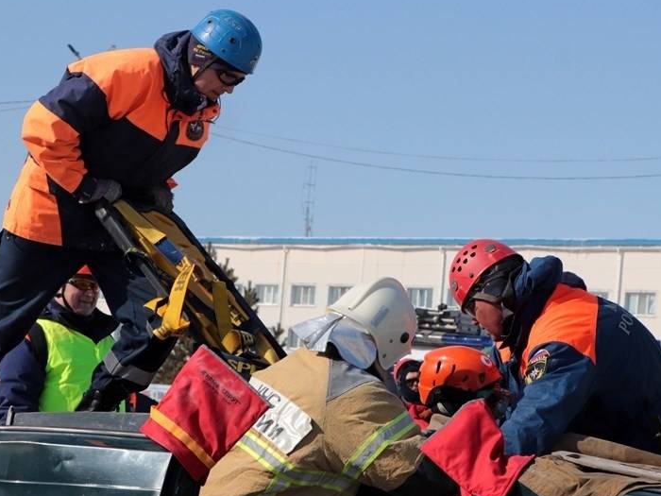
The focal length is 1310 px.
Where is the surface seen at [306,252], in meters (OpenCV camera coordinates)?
(-0.89, 0.17, 48.19)

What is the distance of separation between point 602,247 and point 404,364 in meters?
37.9

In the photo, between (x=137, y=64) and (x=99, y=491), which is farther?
(x=137, y=64)

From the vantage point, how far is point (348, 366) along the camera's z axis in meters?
4.39

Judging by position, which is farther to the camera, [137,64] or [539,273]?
[137,64]

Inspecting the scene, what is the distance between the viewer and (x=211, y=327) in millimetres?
6165

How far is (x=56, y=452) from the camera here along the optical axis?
12.8 feet

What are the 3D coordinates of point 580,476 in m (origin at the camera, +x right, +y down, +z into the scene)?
(0.69, 0.63, 3.61)

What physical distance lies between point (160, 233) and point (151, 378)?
2.45 feet

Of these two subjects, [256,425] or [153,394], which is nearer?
[256,425]

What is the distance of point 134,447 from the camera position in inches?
152

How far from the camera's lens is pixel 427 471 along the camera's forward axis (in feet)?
12.9

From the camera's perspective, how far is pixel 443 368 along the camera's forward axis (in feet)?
19.7

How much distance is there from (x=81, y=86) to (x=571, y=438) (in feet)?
9.22

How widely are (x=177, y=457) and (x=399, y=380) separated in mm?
3045

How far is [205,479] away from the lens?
3891 millimetres

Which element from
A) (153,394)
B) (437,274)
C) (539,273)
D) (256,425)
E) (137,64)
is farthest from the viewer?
(437,274)

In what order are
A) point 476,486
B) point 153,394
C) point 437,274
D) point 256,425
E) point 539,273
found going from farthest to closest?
point 437,274
point 153,394
point 539,273
point 256,425
point 476,486

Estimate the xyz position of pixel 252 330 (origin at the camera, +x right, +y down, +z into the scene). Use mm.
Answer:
(-381, 401, 6376)

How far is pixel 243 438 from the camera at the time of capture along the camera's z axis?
4.30m

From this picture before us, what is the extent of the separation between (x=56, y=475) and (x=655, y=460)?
1.91m

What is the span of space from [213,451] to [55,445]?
50 centimetres

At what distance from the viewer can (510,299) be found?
5.19 m
